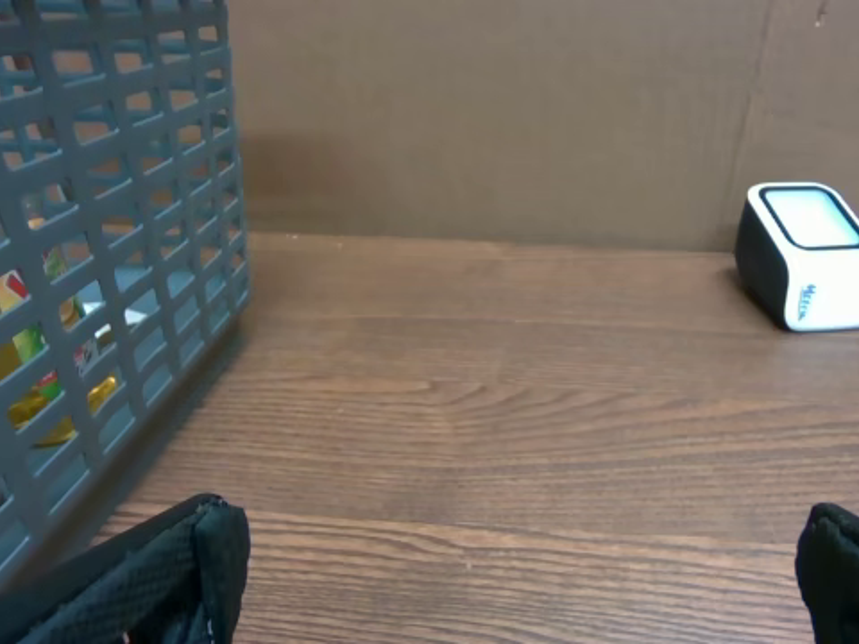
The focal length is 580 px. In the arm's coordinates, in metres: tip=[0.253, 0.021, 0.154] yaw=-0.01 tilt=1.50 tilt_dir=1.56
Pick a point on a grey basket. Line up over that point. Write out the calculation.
Grey basket: at (88, 88)
Spot straight below the gripper: below the image
Error right in the image ≈ -0.177 m
Error up in the image ≈ 0.184 m
Image right, in the arm's axes = (cos(yaw), sin(yaw)) = (cos(-0.01), sin(-0.01)) = (1.000, -0.010)
Image up, in the arm's axes = (-sin(yaw), cos(yaw)) = (0.010, 1.000)
Move = error right * image right + error up * image up = -0.177 * (1.000, -0.010) + 0.184 * (0.010, 1.000) = (-0.175, 0.186) m
Goal = tip + move = (0.253, 0.021) + (-0.175, 0.186) = (0.078, 0.207) m
Distance to move = sqrt((-0.175)^2 + 0.186^2) = 0.255 m
Lined up before moving (within 0.02 m)? 0.255 >= 0.02, so no
